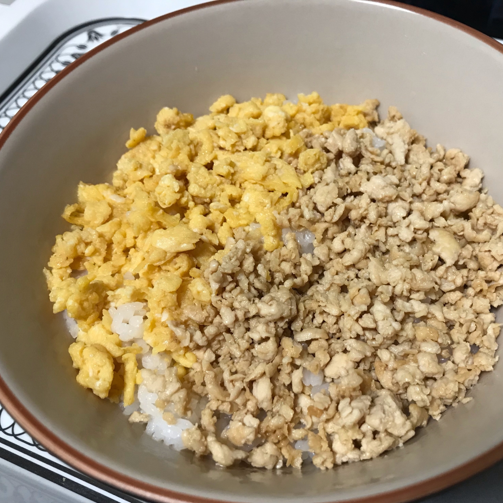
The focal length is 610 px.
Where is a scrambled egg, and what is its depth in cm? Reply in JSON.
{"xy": [178, 221], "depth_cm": 15.4}
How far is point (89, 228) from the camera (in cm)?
15.4
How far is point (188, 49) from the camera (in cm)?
16.8
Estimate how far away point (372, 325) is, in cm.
13.8
